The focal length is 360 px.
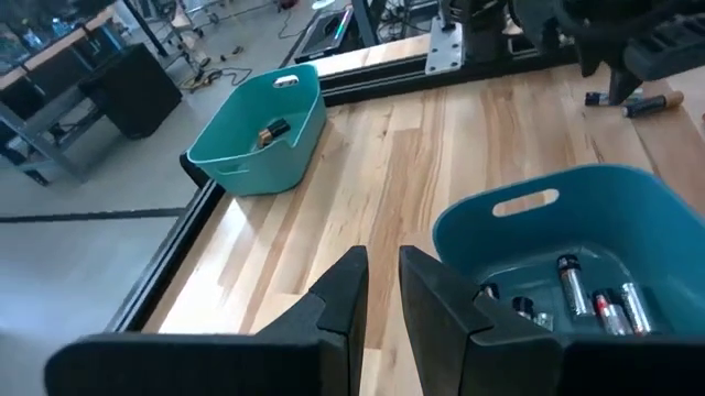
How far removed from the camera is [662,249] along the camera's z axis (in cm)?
22.7

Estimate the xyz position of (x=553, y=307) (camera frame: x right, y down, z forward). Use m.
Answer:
(0.143, 0.077, 0.255)

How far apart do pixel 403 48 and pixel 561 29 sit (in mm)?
354

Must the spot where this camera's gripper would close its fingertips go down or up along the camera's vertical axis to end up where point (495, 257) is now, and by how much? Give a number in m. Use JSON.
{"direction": "down", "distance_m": 0.026}

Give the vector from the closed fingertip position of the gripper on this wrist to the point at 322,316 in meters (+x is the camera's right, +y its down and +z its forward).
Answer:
(-0.016, 0.001, -0.047)

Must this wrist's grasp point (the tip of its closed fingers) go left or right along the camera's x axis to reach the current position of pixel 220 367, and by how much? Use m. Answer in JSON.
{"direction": "left", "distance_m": 0.023}

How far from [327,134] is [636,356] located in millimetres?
505

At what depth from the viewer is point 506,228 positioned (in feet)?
0.880

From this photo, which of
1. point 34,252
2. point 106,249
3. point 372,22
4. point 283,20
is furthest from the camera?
point 283,20

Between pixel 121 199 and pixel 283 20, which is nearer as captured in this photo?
pixel 121 199

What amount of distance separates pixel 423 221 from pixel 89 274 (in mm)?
2365

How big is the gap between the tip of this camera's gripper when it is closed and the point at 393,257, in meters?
0.234

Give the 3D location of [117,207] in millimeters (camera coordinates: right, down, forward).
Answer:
(-1668, 45, 2484)

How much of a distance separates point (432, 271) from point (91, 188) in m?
3.450

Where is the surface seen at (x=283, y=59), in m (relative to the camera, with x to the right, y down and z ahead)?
(-0.671, -1.330, 3.350)

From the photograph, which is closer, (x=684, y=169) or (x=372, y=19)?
(x=684, y=169)

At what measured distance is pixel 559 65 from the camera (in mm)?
451

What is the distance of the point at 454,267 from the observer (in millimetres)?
265

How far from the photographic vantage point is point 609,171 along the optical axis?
0.234 m

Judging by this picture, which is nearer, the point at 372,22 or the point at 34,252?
the point at 372,22

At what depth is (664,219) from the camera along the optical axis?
21.6cm

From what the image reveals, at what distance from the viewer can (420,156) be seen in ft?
1.391

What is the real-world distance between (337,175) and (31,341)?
2.273 m

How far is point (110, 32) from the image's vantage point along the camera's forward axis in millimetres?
3243

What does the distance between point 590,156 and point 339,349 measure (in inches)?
14.93

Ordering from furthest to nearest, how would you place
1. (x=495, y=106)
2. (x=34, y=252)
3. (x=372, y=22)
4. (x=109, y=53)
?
(x=109, y=53) > (x=34, y=252) > (x=372, y=22) > (x=495, y=106)

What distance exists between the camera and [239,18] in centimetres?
483.3
